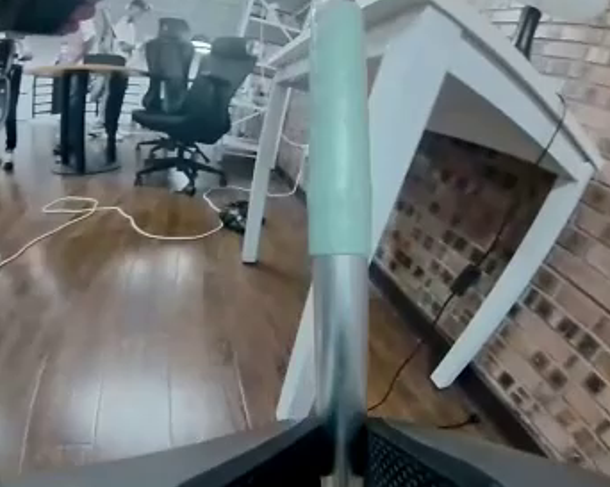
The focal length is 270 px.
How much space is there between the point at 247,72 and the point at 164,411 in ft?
6.824

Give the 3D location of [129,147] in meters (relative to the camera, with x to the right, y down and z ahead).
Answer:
(-1.853, -1.051, 2.632)

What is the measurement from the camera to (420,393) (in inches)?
26.02

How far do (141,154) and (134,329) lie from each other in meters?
2.341

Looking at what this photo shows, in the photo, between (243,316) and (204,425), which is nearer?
(204,425)

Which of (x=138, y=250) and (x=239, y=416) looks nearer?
(x=239, y=416)

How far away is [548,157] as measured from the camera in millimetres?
377

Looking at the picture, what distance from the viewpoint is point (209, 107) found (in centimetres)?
168.0

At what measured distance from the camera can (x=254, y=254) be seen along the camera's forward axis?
3.676 feet

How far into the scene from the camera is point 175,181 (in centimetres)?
190.0

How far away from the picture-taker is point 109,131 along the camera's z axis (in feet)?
6.506

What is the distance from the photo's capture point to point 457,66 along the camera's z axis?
241 mm

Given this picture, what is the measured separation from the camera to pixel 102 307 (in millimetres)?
724

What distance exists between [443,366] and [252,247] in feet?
2.736

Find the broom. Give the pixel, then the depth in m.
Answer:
(336, 177), 0.097 m

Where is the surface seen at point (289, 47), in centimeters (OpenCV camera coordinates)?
(-4.5, -45.9, 57.9)

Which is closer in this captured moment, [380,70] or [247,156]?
[380,70]

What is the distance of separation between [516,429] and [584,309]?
0.380 m
